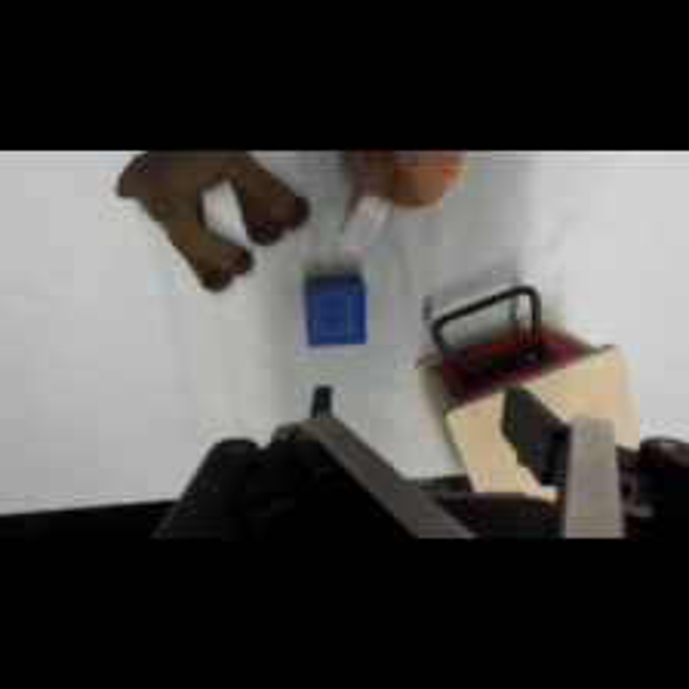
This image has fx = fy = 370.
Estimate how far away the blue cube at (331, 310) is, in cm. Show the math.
Real span: about 5.4 cm
Endpoints: (306, 310), (364, 310)
Apparent span = 364 - 306 = 58 px
Distance = focal length * real span / apparent span = 370 * 5.4 / 58 = 34.4 cm
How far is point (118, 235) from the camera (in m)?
0.352
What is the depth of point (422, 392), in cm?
43.7
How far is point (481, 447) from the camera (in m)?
0.339
